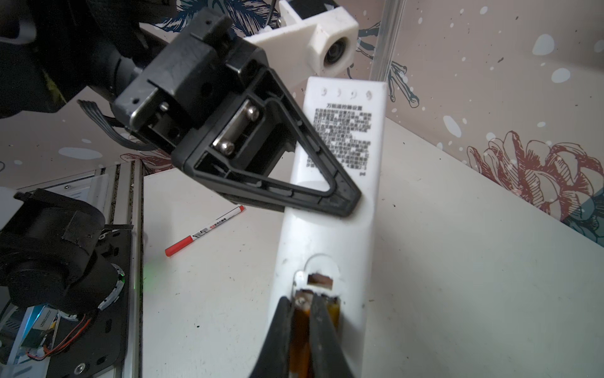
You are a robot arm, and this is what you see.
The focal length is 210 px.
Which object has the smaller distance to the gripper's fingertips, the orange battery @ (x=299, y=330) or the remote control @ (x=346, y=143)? The orange battery
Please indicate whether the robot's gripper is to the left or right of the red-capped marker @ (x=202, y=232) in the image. Right
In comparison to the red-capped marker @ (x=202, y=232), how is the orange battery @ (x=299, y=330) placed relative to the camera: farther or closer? Closer
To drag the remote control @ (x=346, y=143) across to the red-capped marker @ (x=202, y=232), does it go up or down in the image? Down
